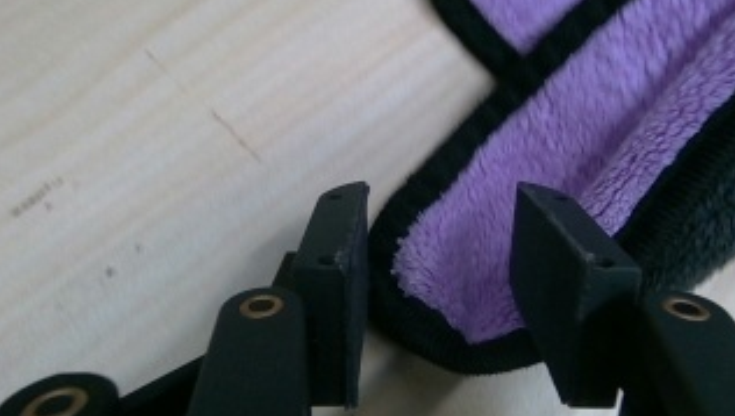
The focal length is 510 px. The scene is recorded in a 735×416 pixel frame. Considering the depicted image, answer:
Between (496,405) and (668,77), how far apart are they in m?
0.091

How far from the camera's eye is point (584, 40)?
5.28 inches

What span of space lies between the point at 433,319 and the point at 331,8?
97mm

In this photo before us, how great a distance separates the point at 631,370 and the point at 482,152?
60mm

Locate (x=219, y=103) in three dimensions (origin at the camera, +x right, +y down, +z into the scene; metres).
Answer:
(-0.039, -0.028, 0.134)

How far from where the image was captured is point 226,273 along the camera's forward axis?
0.118 meters

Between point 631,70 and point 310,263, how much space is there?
103mm

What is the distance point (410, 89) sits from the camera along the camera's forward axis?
0.453ft

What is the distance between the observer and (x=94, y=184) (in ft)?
0.408

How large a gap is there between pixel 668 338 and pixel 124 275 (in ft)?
0.353

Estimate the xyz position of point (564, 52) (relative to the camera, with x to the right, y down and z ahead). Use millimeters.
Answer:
(53, -42, 133)

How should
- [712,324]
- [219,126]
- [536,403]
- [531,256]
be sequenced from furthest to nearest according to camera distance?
[219,126] > [536,403] > [531,256] > [712,324]

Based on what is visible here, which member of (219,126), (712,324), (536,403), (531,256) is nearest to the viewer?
(712,324)

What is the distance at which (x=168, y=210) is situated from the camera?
12.3 cm

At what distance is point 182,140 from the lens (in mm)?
130

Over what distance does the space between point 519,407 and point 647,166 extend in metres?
0.058

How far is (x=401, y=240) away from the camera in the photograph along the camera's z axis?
10.3 cm

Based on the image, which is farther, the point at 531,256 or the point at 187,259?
the point at 187,259

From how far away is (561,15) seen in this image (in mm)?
145

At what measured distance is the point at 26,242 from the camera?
11.9 cm

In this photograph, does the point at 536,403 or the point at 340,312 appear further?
the point at 536,403

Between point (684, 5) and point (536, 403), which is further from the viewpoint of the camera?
point (684, 5)

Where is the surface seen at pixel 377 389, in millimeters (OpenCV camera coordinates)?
(2, 39, 111)
